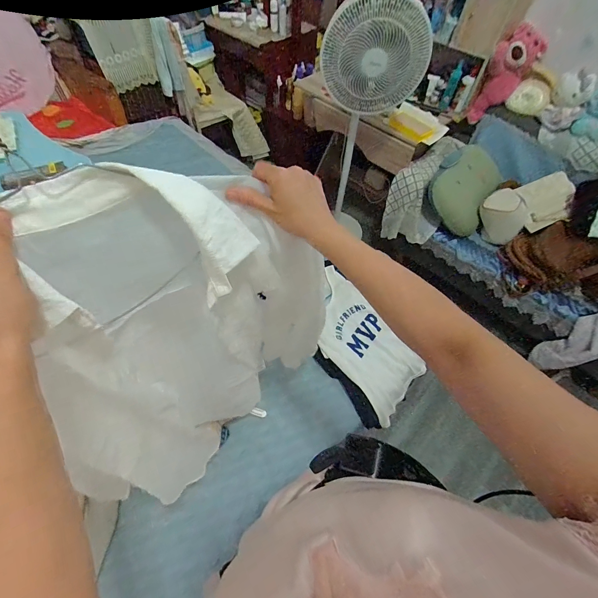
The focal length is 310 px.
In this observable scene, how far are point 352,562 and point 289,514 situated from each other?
141mm

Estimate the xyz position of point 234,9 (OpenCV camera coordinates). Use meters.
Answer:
(-0.403, -1.822, 1.944)

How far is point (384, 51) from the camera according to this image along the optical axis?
1.06 metres

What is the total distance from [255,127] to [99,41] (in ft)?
3.08

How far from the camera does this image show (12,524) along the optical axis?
0.22 meters

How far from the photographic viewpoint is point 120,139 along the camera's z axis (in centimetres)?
161.1

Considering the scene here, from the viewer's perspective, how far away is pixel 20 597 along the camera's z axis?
20.7 cm

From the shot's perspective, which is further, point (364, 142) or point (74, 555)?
point (364, 142)

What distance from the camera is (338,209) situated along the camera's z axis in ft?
5.95

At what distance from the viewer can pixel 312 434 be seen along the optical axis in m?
0.87

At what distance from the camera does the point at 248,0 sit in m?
1.94

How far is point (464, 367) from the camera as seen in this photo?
13.30 inches

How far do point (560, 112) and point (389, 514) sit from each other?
1.76 m

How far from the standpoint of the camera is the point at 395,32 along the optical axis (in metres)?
1.00

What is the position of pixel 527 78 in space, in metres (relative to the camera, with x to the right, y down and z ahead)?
(0.991, -0.957, 1.339)

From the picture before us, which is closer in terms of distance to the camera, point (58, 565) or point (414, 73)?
point (58, 565)

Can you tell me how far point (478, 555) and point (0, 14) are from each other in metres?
2.46

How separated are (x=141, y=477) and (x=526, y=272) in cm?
155.1

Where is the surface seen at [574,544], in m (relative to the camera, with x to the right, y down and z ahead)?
(0.158, 0.141, 0.177)

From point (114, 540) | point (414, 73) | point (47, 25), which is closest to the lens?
point (114, 540)

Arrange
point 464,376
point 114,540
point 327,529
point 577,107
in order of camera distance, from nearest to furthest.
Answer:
point 327,529 → point 464,376 → point 114,540 → point 577,107

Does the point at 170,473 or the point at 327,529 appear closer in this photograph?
the point at 327,529

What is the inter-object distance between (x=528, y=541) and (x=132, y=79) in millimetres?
2126
